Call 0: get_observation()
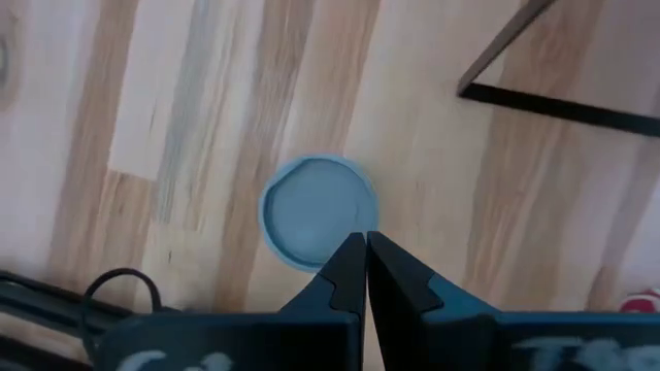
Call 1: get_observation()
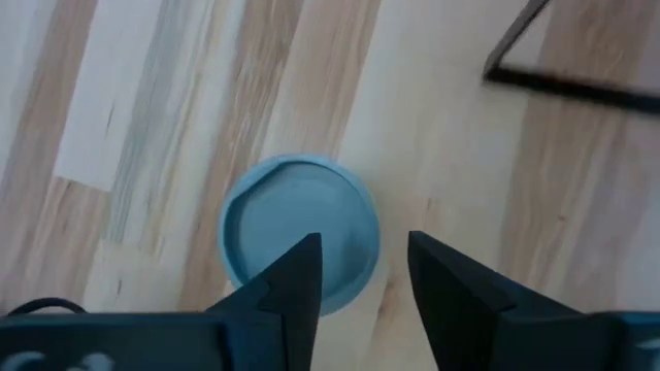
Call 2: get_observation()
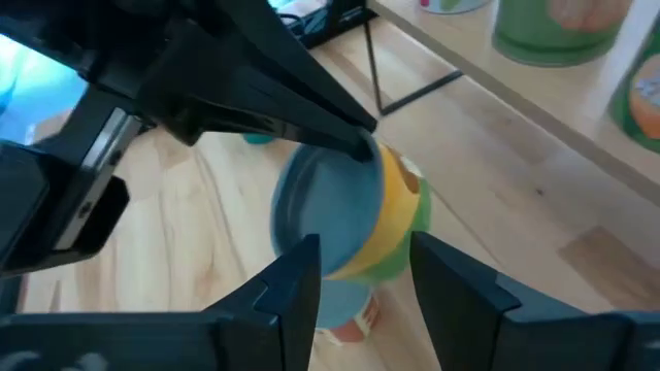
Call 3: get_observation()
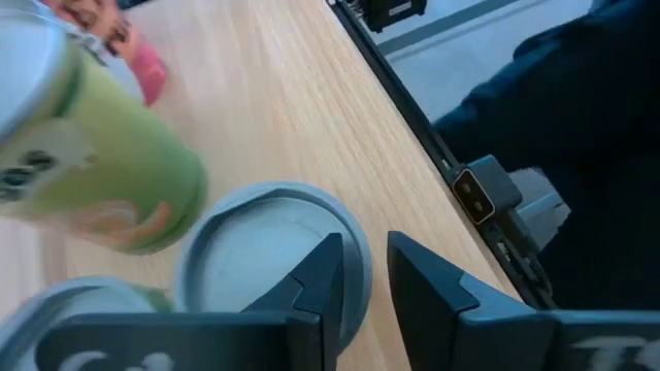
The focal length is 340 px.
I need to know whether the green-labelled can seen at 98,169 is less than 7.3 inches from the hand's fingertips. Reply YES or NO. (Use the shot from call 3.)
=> YES
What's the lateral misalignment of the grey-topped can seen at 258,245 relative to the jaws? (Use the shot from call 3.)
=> left by 1.5 inches
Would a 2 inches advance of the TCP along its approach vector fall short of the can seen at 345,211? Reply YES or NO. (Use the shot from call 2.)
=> NO
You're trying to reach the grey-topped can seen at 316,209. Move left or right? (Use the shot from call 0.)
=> left
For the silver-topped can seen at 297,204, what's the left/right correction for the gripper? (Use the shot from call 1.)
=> left by 1.0 inches
